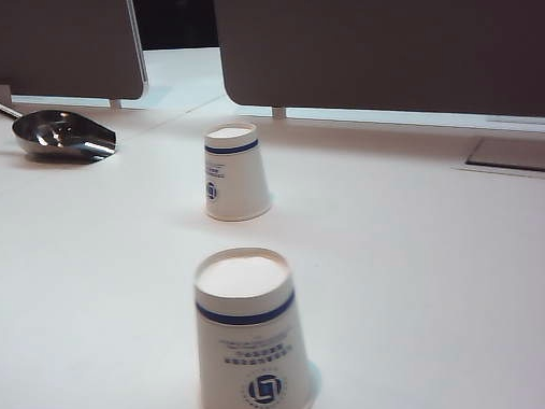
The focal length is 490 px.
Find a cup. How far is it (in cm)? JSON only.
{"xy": [255, 368], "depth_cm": 25.9}
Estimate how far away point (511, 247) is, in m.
0.407
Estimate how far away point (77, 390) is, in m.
0.326
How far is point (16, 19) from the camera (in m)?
1.034
